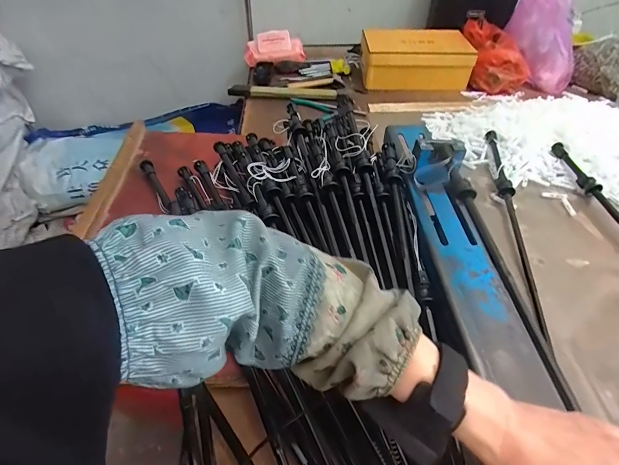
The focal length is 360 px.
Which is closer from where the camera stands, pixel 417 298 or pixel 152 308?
pixel 152 308

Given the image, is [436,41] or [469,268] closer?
[469,268]

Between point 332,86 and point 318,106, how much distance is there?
8.0 cm

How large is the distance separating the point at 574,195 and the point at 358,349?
654 millimetres

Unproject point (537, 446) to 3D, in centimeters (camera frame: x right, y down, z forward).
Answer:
(14.5, 13.7, 23.0)

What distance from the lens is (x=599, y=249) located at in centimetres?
59.2

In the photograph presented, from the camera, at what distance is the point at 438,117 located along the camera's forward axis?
872mm

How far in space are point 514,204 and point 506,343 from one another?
1.183 feet

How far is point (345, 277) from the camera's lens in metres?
0.261

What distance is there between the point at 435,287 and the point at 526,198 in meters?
0.360

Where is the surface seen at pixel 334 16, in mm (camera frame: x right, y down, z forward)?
(83, -711, 1186)

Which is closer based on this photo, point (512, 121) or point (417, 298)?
point (417, 298)

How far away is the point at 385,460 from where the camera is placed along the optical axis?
340mm

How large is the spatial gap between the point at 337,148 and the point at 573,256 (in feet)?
1.385

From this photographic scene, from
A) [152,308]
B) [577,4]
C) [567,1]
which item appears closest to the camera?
[152,308]

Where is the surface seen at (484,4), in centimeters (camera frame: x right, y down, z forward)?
(50.2, -65.2, 103.1)

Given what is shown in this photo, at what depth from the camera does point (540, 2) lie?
86.9 centimetres

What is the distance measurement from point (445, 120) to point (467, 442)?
0.784 m

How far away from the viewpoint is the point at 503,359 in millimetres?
370

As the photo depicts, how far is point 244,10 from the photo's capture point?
1123 mm

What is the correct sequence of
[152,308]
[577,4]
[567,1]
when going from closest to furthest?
[152,308] → [567,1] → [577,4]

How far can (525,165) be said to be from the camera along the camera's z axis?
726 millimetres

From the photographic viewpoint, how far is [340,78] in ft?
3.357
